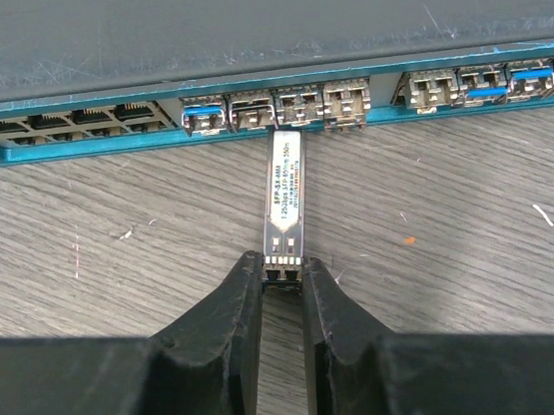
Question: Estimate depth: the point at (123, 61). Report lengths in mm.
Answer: 123

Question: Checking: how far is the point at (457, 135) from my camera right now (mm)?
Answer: 156

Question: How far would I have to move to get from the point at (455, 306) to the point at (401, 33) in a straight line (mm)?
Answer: 91

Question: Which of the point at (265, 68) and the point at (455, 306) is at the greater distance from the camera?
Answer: point at (455, 306)

